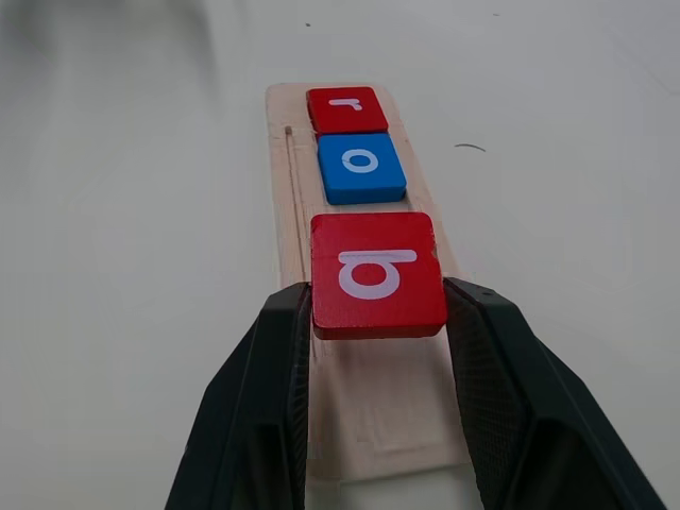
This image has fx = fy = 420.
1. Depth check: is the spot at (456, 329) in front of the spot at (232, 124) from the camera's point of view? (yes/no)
yes
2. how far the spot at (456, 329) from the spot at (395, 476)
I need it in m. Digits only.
0.039
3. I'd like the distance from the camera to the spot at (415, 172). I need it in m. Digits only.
0.166
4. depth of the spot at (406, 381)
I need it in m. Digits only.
0.113
